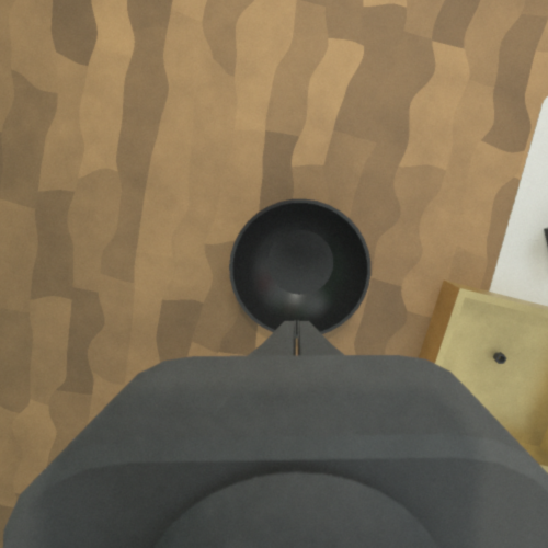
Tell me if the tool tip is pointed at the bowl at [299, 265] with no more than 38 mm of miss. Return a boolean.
True
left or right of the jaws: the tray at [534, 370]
right
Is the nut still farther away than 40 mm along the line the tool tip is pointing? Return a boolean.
True
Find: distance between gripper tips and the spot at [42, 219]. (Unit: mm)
280
